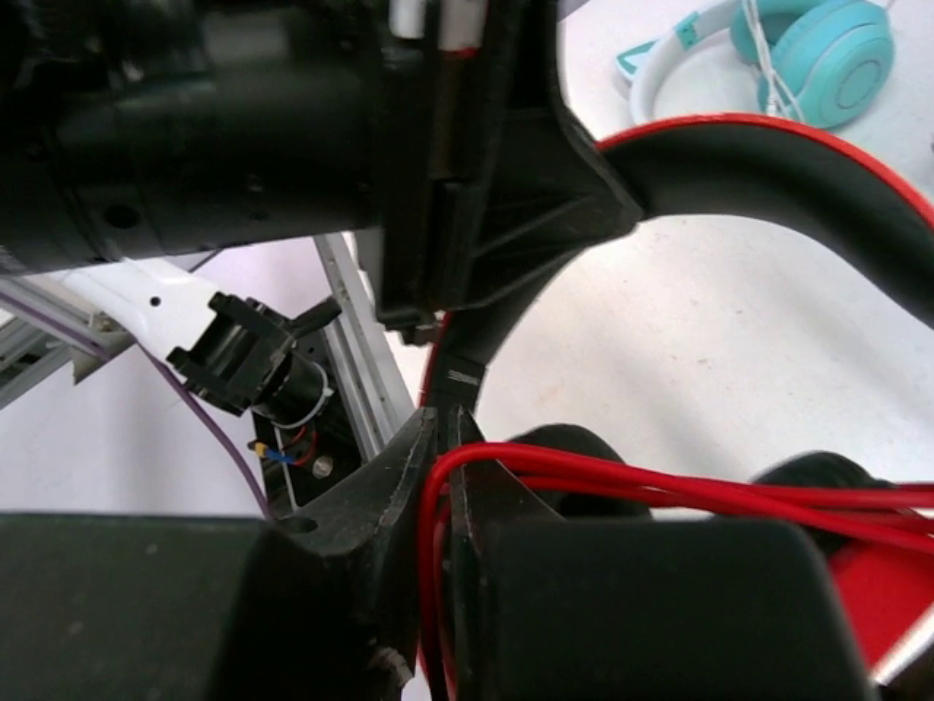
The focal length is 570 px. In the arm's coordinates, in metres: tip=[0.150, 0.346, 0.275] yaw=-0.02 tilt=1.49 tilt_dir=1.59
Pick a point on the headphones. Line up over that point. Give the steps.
Headphones: at (825, 51)
Spot straight below the gripper: (630, 603)
Gap right in the picture ≈ 0.197 m
Gap up in the picture ≈ 0.318 m
Picture right, in the arm's axes = (cos(yaw), sin(yaw)) = (cos(-0.02), sin(-0.02)) = (1.000, -0.020)
Picture up, in the arm's axes = (-sin(yaw), cos(yaw)) = (0.020, 1.000)
Move = gap right × picture right + gap up × picture up = 0.197 × (1.000, -0.020) + 0.318 × (0.020, 1.000) = (0.203, 0.314) m
Target = tip + move = (0.150, 0.346) + (0.203, 0.314) = (0.353, 0.660) m
Length of the move = √(0.203² + 0.314²) = 0.374 m
Lined up already (within 0.02 m)? 0.374 ≥ 0.02, so no
